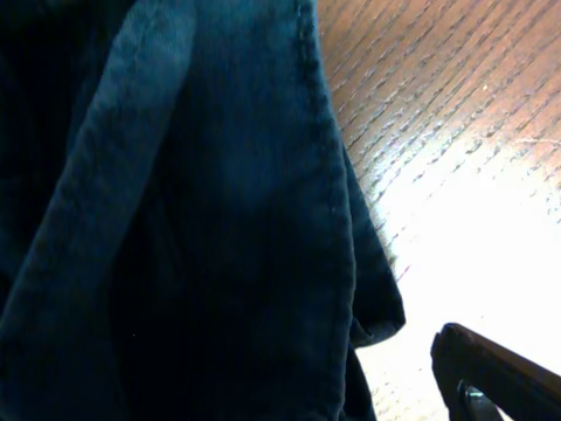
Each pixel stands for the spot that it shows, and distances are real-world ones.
distance from the spot at pixel (396, 264) to the spot at pixel (482, 156) is roughly 1.4 inches
The spot at pixel (506, 143) and the spot at pixel (372, 42) sit about 1.7 inches from each other.
The spot at pixel (506, 143) is at a depth of 3.9 inches.
